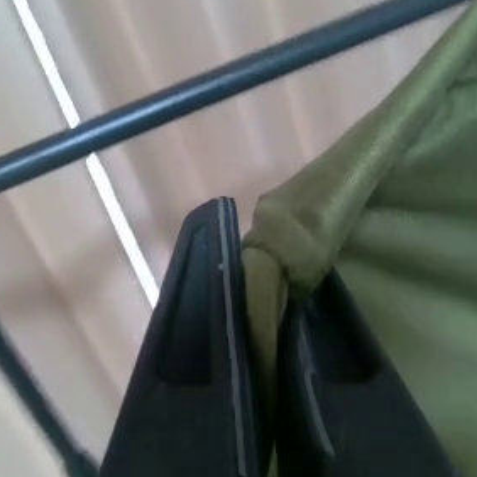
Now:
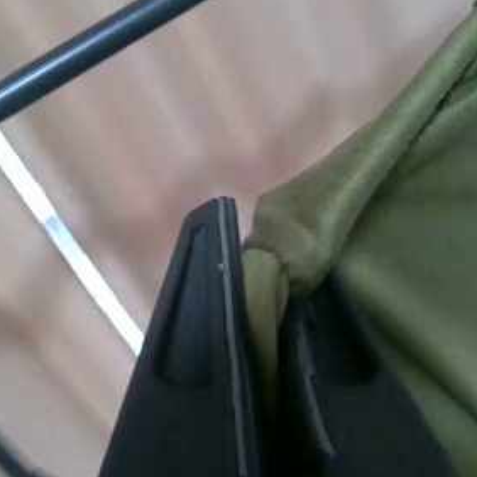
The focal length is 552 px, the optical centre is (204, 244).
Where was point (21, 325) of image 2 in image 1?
[65, 295]
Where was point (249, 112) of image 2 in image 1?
[317, 129]
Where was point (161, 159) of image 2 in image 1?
[226, 161]
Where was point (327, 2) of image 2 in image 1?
[413, 35]
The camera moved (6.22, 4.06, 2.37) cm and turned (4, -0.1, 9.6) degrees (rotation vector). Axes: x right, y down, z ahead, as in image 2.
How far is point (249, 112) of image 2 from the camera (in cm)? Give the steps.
In image 1: (317, 129)
Lens distortion: small
Without the rotation = (317, 129) rotated by (-4, 0.1, -9.6) degrees = (299, 151)
Disparity in x = 299 − 249 = 50 px
Pixels from centre = 299 − 204 = 95 px
Depth = (focal length × move right − pixels from centre × move ahead) / disparity = (552 × 6.22 − 95 × 2.37) / 50 = (3433.44 − 225.15) / 50 = 3208.29 / 50 = 64.2 cm
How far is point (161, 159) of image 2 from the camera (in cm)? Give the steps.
In image 1: (226, 161)
Lens distortion: small
Without the rotation = (226, 161) rotated by (-4, 0.1, -9.6) degrees = (216, 197)
Disparity in x = 216 − 161 = 55 px
Pixels from centre = 216 − 204 = 12 px
Depth = (focal length × move right − pixels from centre × move ahead) / disparity = (552 × 6.22 − 12 × 2.37) / 55 = (3433.44 − 28.44) / 55 = 3405 / 55 = 61.9 cm
